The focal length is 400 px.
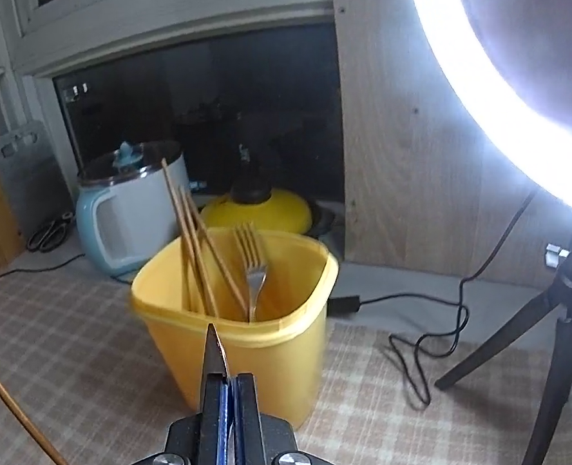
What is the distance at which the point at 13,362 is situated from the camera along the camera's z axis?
1.299 ft

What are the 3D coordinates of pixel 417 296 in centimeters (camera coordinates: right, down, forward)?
(16.0, 7.4, 45.9)

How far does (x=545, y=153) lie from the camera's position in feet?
0.621

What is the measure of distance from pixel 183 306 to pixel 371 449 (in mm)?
204

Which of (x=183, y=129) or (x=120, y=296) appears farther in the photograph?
(x=183, y=129)

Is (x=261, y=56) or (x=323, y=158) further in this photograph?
(x=323, y=158)

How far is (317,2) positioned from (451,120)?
0.715 feet

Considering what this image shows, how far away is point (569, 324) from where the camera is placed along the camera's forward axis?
20.1cm

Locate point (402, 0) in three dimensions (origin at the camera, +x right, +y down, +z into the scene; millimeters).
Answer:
(140, -267, 385)

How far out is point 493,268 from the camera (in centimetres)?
46.6

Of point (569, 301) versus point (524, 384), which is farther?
point (524, 384)

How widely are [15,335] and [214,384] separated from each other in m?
0.497

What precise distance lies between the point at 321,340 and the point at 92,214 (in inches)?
14.02

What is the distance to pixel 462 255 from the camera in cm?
47.6

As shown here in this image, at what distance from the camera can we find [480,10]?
7.42 inches

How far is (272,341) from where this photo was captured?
23.0cm

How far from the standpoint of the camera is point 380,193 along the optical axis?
48.6cm

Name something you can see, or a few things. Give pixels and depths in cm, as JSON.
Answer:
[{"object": "fork", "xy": [254, 266], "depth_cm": 34.0}, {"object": "chopsticks", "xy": [192, 250], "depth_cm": 33.3}]
